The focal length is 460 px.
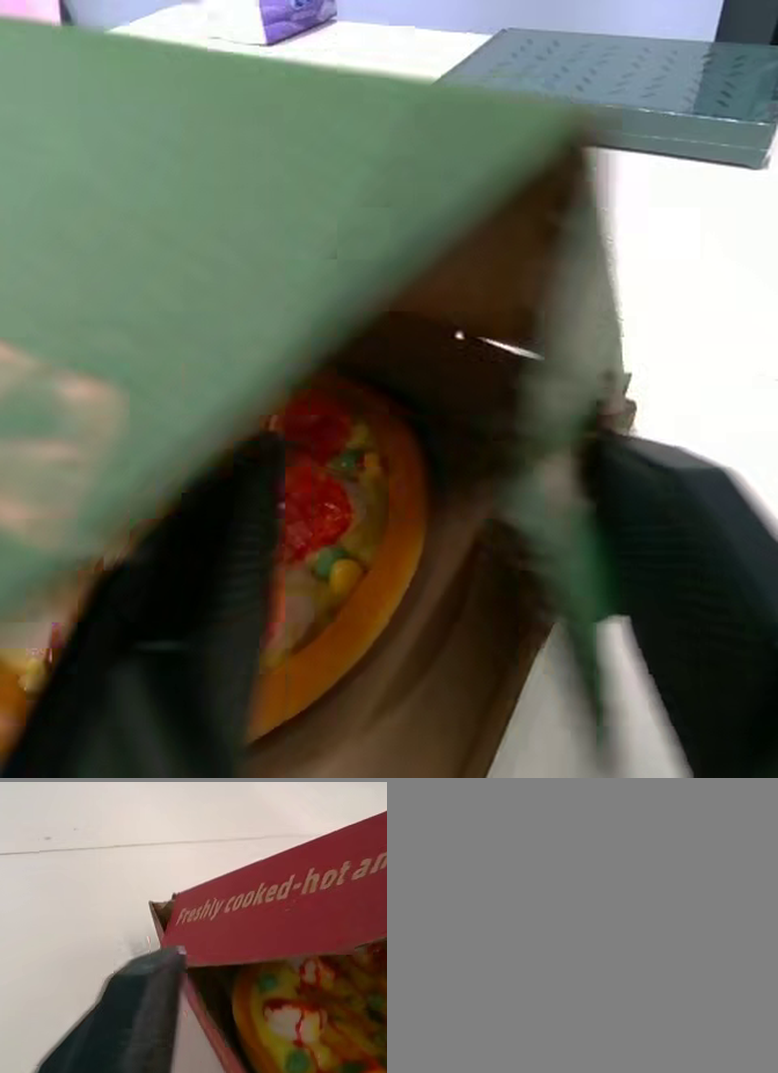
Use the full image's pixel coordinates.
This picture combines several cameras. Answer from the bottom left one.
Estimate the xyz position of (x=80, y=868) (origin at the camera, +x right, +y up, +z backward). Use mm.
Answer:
(-74, 39, -317)

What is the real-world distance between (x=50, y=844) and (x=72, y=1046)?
0.283 metres

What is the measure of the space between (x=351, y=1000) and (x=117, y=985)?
0.186 m

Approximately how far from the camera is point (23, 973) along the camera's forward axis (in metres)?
0.238

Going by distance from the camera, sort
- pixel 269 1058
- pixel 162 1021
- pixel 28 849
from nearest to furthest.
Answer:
pixel 162 1021, pixel 269 1058, pixel 28 849

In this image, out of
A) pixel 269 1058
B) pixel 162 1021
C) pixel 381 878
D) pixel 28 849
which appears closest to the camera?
pixel 162 1021

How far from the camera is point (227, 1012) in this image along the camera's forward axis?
9.34 inches

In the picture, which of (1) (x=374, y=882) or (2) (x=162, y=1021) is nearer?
(2) (x=162, y=1021)

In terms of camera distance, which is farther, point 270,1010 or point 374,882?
point 270,1010

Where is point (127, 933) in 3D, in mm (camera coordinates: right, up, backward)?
(-37, -3, -274)

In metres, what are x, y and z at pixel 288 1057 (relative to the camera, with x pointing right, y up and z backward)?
(0.044, -0.059, -0.205)

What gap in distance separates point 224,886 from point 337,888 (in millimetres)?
80

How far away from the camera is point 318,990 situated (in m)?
0.237

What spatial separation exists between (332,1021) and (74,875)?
187 mm

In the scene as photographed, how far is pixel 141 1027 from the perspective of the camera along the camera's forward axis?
0.074 metres

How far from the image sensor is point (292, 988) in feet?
0.764

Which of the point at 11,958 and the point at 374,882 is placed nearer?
the point at 374,882

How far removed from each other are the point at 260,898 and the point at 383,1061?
0.104 meters

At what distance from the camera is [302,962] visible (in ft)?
0.808

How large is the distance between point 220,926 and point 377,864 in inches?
3.26

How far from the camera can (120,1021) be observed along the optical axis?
0.241 ft

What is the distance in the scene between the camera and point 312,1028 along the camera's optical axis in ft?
0.710

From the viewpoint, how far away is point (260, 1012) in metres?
0.220
